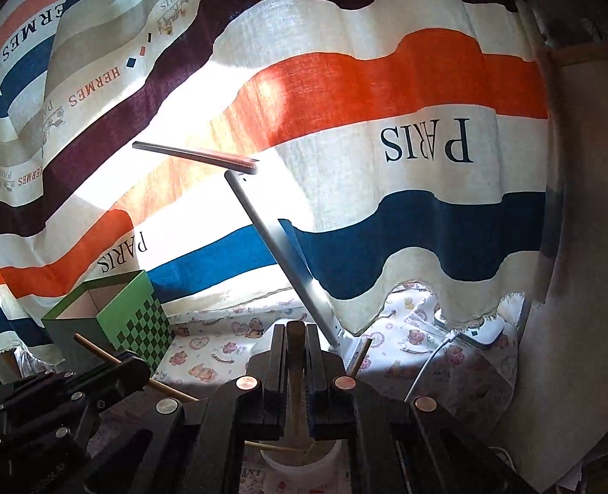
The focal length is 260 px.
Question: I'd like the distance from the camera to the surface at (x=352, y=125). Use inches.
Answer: About 7.5 inches from the camera.

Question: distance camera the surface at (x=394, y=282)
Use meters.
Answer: The camera is 0.288 meters from the surface at (x=394, y=282).

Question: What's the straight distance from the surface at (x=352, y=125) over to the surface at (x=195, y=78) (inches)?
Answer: 7.7 inches or so.

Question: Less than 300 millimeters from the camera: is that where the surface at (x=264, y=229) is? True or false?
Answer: True.

